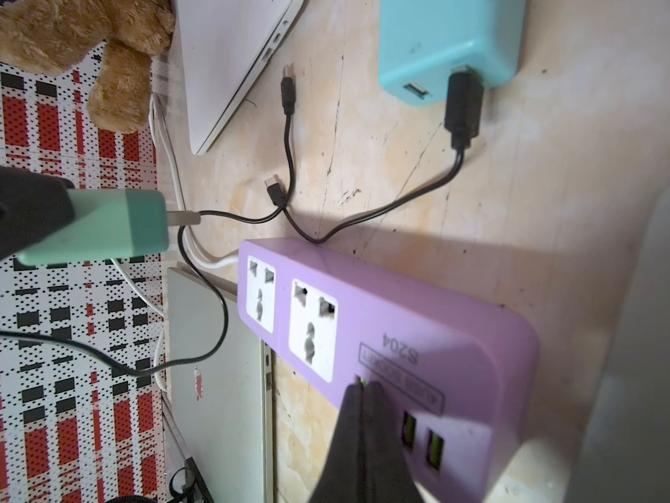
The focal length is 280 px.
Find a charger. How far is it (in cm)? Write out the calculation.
Pixel: (439, 37)
Opposite edges: (378, 52), (519, 52)
Size in the image = 519 - 378 = 141 px
Real size: about 4.3 cm
Depth = focal length * real size / size in the image = 280 * 4.3 / 141 = 8.5 cm
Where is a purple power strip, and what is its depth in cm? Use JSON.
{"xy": [449, 351], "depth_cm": 7.6}
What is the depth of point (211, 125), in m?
0.251
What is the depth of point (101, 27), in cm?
33.3
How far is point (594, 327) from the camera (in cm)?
7.9
